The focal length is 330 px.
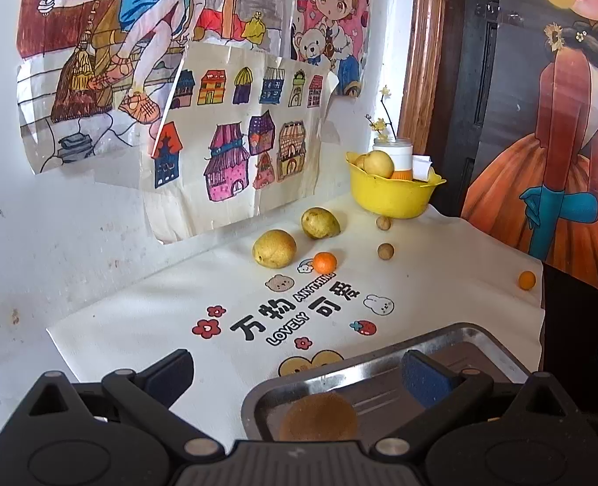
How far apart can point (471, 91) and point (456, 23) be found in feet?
0.674

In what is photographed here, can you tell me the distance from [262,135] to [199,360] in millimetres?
338

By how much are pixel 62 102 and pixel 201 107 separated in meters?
0.181

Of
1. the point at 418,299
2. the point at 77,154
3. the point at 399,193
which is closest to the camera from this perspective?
the point at 77,154

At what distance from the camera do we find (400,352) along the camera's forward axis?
31.5 centimetres

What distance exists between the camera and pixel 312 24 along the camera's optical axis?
0.477 m

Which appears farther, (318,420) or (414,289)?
(414,289)

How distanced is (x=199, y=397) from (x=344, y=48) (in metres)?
0.639

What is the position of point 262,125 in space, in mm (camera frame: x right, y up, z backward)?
(-55, 179, -471)

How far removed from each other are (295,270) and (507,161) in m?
0.729

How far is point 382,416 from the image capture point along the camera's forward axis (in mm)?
256

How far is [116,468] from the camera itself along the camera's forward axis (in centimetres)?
4.3

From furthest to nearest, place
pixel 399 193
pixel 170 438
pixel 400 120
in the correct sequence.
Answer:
pixel 400 120, pixel 399 193, pixel 170 438

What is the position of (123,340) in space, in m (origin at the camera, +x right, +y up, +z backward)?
(-0.190, -0.102, -0.304)

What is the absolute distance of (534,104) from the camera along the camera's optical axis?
0.662m

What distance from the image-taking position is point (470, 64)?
2.418 ft

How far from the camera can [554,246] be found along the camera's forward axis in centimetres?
74.4

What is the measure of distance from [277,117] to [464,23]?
699 millimetres

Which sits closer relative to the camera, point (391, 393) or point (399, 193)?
point (391, 393)

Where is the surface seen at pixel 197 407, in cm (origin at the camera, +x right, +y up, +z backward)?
(-9.0, -14.4, -25.2)

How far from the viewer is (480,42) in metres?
0.688

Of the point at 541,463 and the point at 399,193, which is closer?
the point at 541,463

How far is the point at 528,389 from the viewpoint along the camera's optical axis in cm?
7.1
